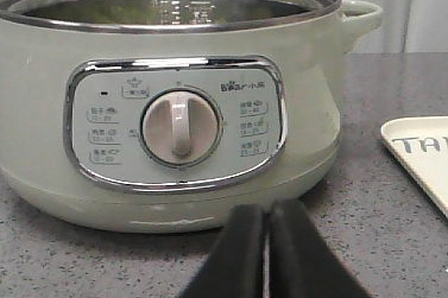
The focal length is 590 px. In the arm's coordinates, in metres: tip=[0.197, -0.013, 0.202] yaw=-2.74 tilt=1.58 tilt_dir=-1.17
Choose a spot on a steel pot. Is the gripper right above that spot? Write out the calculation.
Steel pot: at (163, 100)
Spot straight below the gripper: below the image
Error right in the image: about -0.047 m
Error up in the image: about 0.179 m
Image right, in the arm's axes = (cos(yaw), sin(yaw)) = (cos(-2.74), sin(-2.74)) = (-0.920, -0.391)
Image up, in the arm's axes = (-sin(yaw), cos(yaw)) = (0.391, -0.920)
Move = error right * image right + error up * image up = -0.047 * (-0.920, -0.391) + 0.179 * (0.391, -0.920) = (0.113, -0.146) m
New position = tip + move = (0.197, -0.013) + (0.113, -0.146) = (0.310, -0.159) m
Distance to move = sqrt(0.113^2 + (-0.146)^2) = 0.185 m
Lined up (within 0.02 m)? 0.185 >= 0.02, so no
